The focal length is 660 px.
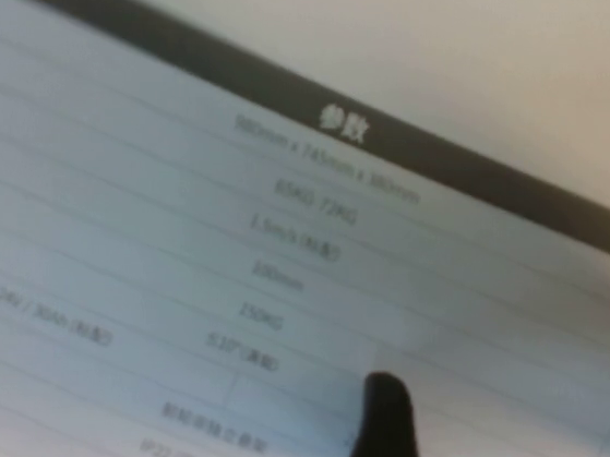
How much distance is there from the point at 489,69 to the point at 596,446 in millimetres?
73

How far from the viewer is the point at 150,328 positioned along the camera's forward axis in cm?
13.2

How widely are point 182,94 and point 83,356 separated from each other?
56 millimetres

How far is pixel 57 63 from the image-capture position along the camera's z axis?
0.13 metres

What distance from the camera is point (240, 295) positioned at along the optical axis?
13.0 cm

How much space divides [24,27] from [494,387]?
0.12 meters

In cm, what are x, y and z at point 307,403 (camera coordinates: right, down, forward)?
(0.0, 3.4, 13.0)

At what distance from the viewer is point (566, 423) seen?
0.412 feet

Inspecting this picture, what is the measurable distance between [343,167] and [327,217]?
0.01 meters

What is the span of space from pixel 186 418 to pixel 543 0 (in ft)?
0.34

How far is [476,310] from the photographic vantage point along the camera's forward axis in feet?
0.41

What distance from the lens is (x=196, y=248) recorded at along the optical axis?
5.14 inches

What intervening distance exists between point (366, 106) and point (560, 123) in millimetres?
36

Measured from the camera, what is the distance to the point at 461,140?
125 millimetres

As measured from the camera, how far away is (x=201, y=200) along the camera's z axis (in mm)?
130

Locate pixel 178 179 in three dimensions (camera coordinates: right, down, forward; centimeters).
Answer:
(-2.5, -1.0, 13.0)

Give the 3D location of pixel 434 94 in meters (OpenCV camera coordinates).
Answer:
(0.024, -0.025, 0.126)

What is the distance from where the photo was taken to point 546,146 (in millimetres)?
125
